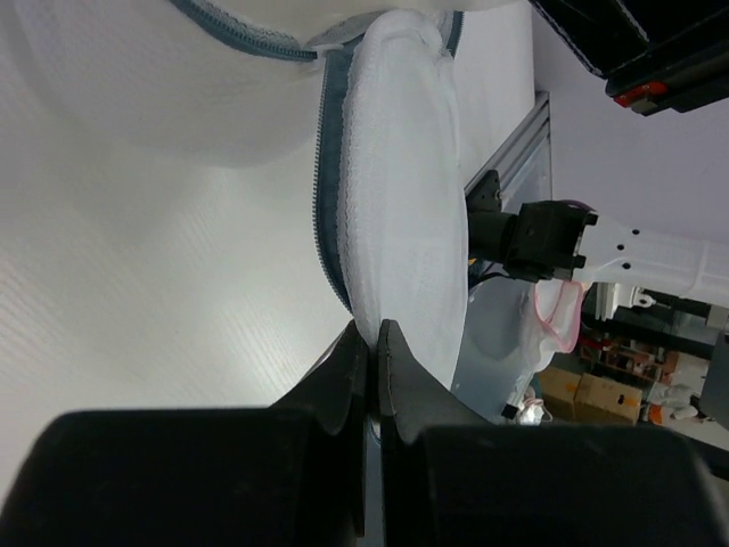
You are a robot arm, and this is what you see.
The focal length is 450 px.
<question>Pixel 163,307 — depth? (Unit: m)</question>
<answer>0.277</answer>
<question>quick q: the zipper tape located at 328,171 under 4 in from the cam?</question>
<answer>No.</answer>
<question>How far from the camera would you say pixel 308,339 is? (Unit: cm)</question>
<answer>39.2</answer>
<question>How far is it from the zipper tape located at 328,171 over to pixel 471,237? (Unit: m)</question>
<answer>0.435</answer>
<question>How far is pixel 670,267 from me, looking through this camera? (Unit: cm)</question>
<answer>41.6</answer>
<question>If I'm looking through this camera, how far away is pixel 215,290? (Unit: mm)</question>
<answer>305</answer>
